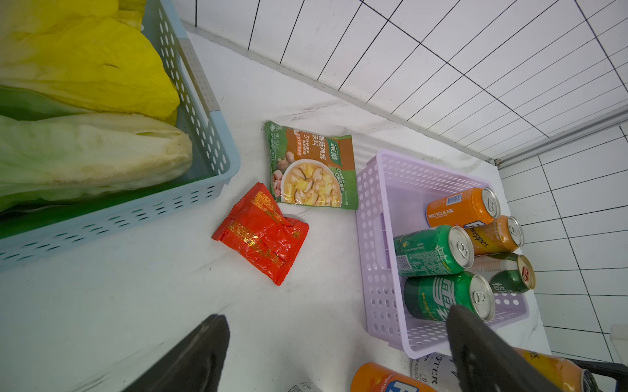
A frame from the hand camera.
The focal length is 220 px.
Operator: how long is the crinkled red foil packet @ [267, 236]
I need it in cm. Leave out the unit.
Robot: 9.8
